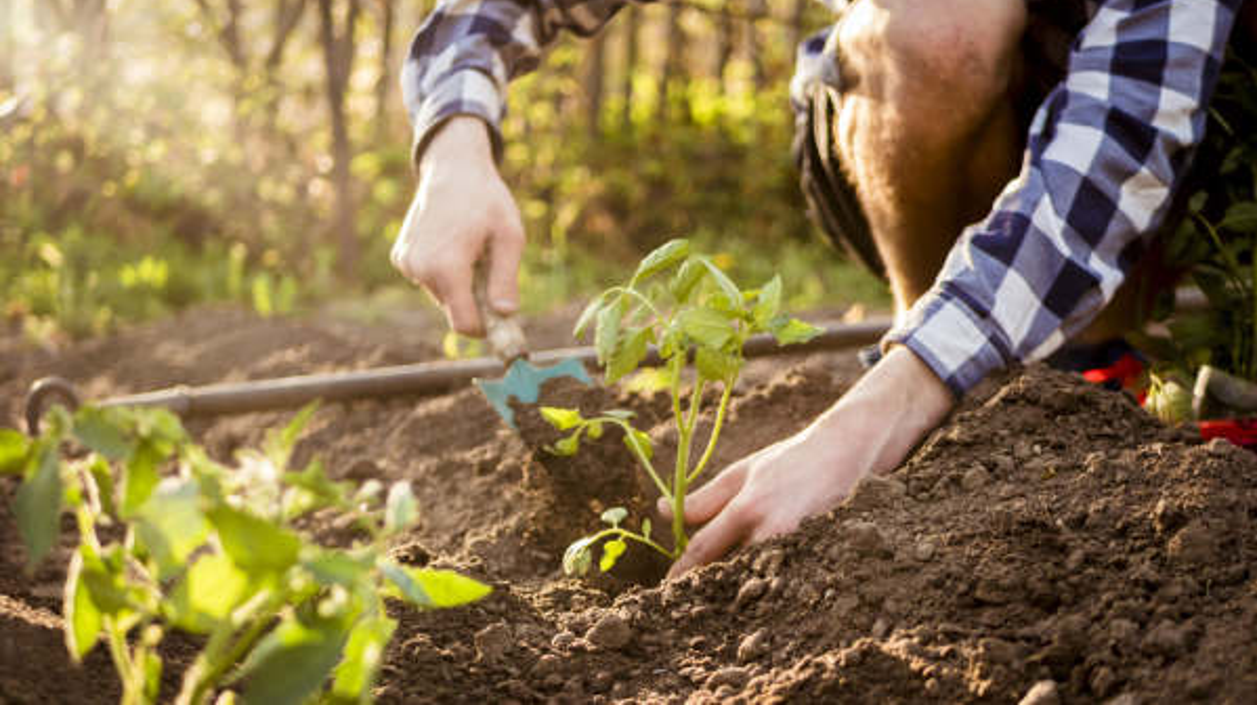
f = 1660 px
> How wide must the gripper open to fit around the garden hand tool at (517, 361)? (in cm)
The garden hand tool at (517, 361): about 8.5 centimetres.
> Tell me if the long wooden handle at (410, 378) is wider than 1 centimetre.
Yes.
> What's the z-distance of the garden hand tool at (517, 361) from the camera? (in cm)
It's roughly 138.5 centimetres from the lens.
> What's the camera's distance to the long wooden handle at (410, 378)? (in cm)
170.8 centimetres.
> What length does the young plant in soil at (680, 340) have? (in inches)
Maybe 9.2 inches.
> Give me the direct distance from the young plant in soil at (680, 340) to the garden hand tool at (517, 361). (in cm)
I get 27.4 centimetres.
